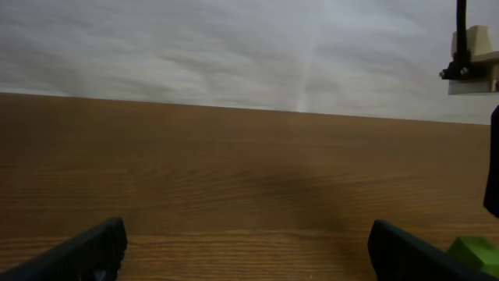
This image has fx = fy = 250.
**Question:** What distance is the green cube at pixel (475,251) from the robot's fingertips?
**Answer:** About 22.7 centimeters

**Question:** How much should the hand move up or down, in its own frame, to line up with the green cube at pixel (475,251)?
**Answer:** 9.9 centimeters down

